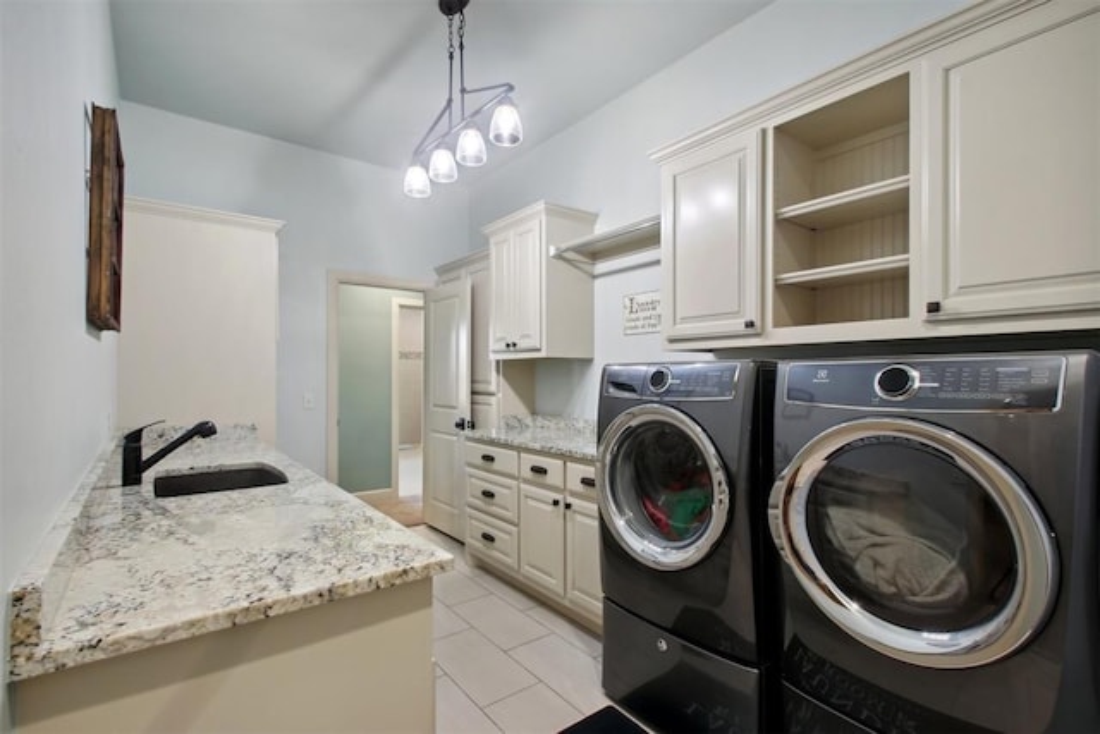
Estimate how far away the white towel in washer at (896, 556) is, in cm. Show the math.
Endpoints: (826, 505), (954, 607)
True span ≈ 40.2 cm
Apparent span = √((954 − 826)² + (607 − 505)²) = 164 px
Focal length ≈ 510 px
Depth = focal length × true span ÷ apparent span = 510 × 40.2 ÷ 164 = 125.0 cm
